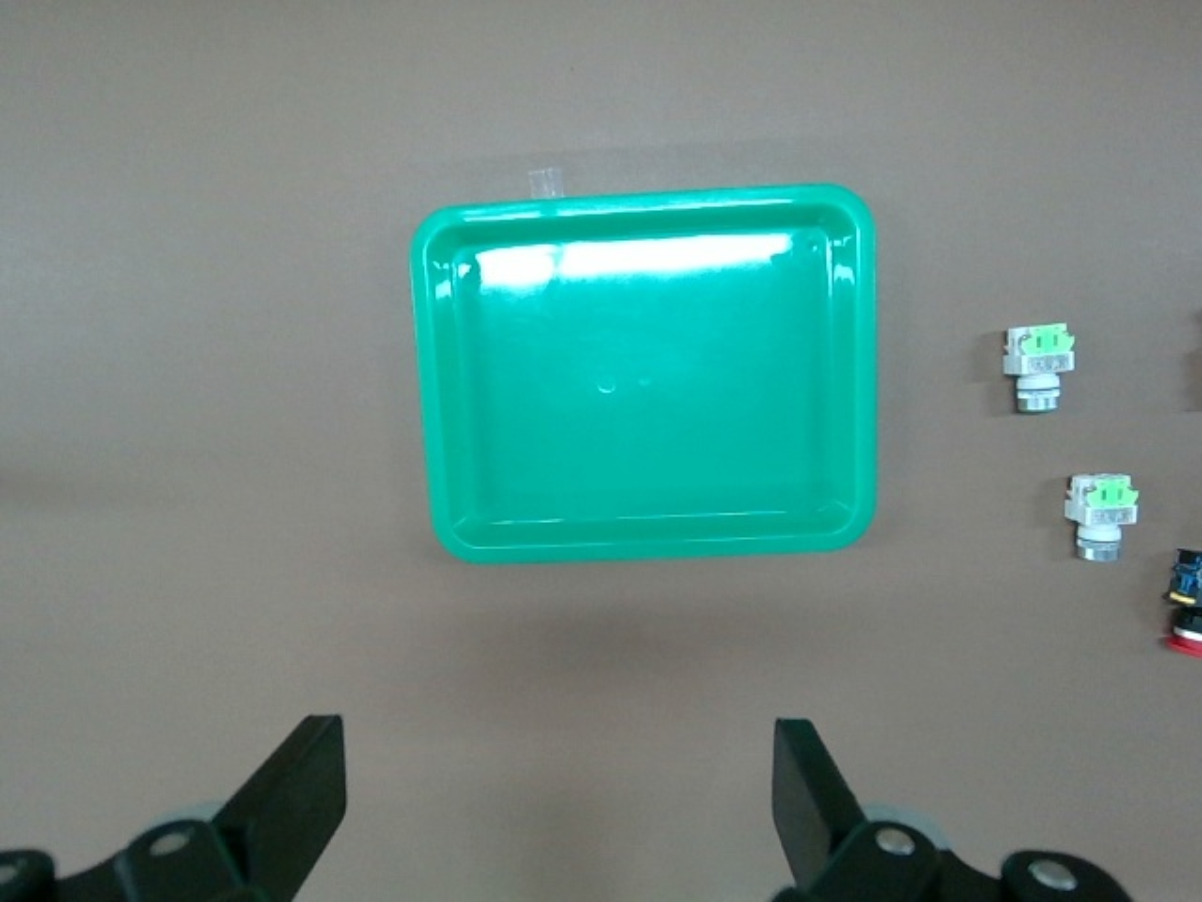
the green tray @ (648,365) depth estimate: 21.9in.
the green tray @ (648,365) width: 12.9in.
